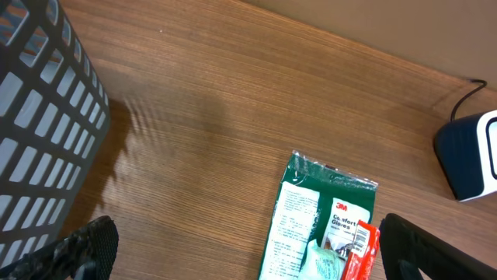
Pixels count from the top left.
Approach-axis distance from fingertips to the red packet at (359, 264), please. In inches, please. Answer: roughly 5.7 inches
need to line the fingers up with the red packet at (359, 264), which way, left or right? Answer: right
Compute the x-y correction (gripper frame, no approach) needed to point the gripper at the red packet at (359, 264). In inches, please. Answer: right: 5.6 inches, down: 8.2 inches
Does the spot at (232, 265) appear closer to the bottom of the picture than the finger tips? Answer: yes
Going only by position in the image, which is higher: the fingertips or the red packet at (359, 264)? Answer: the fingertips
